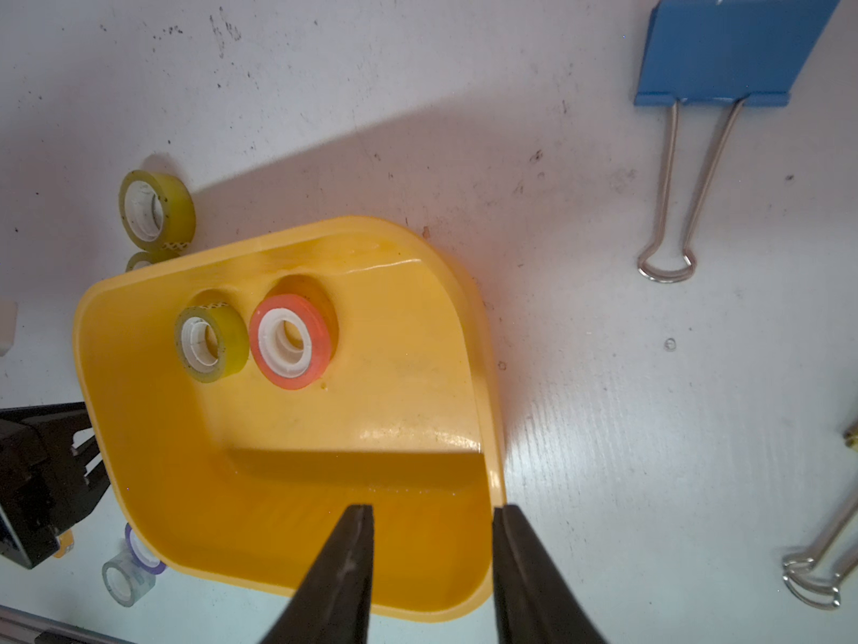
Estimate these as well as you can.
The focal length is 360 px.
> How far away along the pointing direction is the glossy yellow-orange plastic storage box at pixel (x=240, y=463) from the gripper fingertips?
13.6 cm
> Is the glossy yellow-orange plastic storage box located on the left relative to the gripper in this image?
yes
